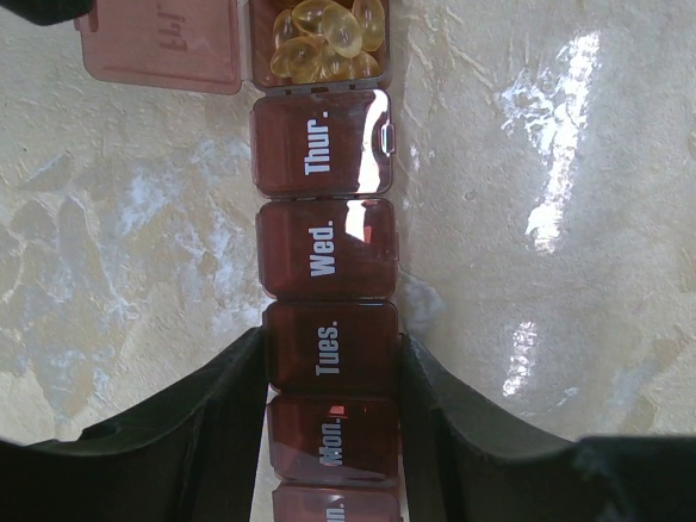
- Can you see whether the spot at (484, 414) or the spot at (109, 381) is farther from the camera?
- The spot at (109, 381)
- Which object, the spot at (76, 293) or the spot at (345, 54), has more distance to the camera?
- The spot at (76, 293)
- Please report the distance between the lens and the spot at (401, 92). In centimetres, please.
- 14.3 cm
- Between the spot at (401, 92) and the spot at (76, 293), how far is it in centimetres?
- 13.4 cm
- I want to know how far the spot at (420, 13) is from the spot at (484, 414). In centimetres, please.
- 11.8 cm
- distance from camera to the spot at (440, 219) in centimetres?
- 14.6 cm
